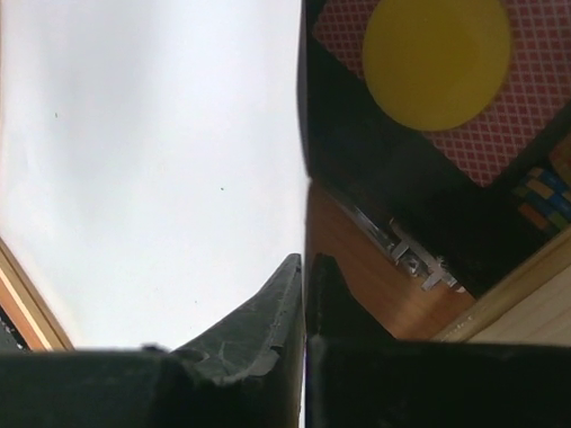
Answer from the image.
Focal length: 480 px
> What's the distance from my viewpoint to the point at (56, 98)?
Roughly 28.8 centimetres from the viewpoint.
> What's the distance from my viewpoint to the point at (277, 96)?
Roughly 18.4 centimetres from the viewpoint.
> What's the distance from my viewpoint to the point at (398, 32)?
Roughly 15.4 centimetres from the viewpoint.
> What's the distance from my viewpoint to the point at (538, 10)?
Roughly 13.2 centimetres from the viewpoint.
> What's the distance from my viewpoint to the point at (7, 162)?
Roughly 37.2 centimetres from the viewpoint.
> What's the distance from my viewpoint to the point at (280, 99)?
Roughly 18.3 centimetres from the viewpoint.
